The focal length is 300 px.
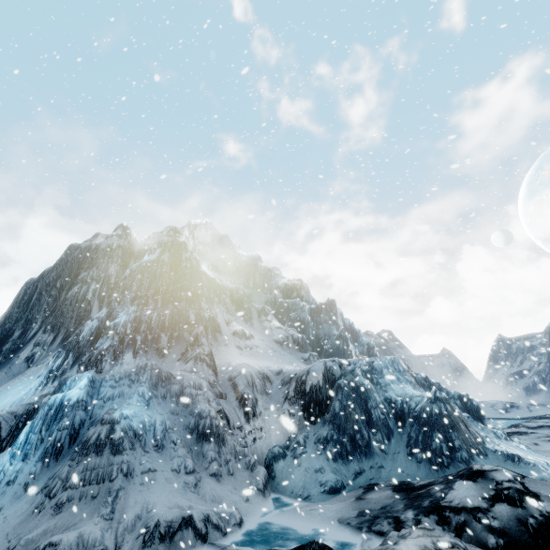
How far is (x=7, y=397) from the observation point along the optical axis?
20.2 metres

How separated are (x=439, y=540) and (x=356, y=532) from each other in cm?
317

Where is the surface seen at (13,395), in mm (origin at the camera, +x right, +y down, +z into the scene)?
(-17601, 8184, 20370)

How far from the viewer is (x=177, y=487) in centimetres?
880

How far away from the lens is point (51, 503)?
7800 millimetres

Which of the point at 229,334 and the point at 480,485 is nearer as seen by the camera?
the point at 480,485

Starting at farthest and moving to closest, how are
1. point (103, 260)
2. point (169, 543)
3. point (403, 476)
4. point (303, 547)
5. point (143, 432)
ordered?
point (103, 260) → point (403, 476) → point (143, 432) → point (169, 543) → point (303, 547)

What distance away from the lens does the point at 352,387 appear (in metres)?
14.3

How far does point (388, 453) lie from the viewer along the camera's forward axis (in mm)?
11864

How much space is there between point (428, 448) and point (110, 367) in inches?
707

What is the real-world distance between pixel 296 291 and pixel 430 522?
31726 mm

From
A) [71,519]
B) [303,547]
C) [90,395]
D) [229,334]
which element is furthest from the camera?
[229,334]

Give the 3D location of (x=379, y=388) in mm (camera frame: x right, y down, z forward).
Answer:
(5181, 5632, 14796)

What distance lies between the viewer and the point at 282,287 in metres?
39.4

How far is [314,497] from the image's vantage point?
989 cm

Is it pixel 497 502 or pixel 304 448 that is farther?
pixel 304 448

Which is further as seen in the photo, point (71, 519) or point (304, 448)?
point (304, 448)

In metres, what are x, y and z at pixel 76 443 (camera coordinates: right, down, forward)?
(-6.52, 5.56, 9.93)

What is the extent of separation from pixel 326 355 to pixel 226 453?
19971 millimetres

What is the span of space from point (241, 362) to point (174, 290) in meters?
8.93

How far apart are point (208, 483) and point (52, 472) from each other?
4.70 m

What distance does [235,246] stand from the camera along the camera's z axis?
47.1 m

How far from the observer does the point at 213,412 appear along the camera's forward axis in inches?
460
